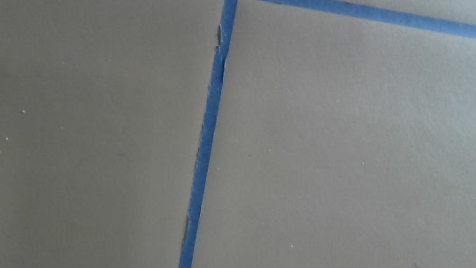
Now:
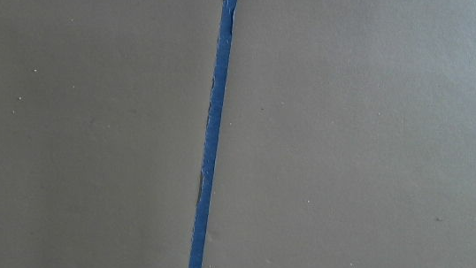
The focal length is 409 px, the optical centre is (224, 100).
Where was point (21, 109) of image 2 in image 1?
[9, 149]
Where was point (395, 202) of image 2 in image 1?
[375, 249]
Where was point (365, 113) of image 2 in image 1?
[350, 162]
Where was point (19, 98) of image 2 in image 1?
[7, 139]
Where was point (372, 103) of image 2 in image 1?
[356, 152]
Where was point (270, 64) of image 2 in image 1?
[259, 112]
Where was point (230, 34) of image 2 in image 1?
[221, 81]
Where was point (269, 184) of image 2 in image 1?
[254, 229]
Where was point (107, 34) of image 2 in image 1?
[98, 78]
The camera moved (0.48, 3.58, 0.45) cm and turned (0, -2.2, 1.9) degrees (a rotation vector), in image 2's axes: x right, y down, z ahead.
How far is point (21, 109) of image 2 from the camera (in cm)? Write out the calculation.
Same point in image 1: (9, 149)
Lens distortion: small
Corrected for the turn = (9, 149) rotated by (0, 2.2, -1.9) degrees = (30, 155)
Parallax in y = 155 - 109 = 46 px
Pixels from centre = 155 - 100 = 55 px
Depth = (focal length * move down - pixels from centre * move ahead) / parallax = (409 * 3.58 - 55 * 0.45) / 46 = (1464.22 - 24.75) / 46 = 1439.47 / 46 = 31.3 cm
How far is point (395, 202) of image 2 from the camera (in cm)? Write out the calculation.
Same point in image 1: (375, 249)
Lens distortion: small
Corrected for the turn = (375, 249) rotated by (0, 2.2, -1.9) degrees = (398, 246)
Parallax in y = 246 - 202 = 44 px
Pixels from centre = 246 - 100 = 146 px
Depth = (focal length * move down - pixels from centre * move ahead) / parallax = (409 * 3.58 - 146 * 0.45) / 44 = (1464.22 - 65.7) / 44 = 1398.52 / 44 = 31.8 cm
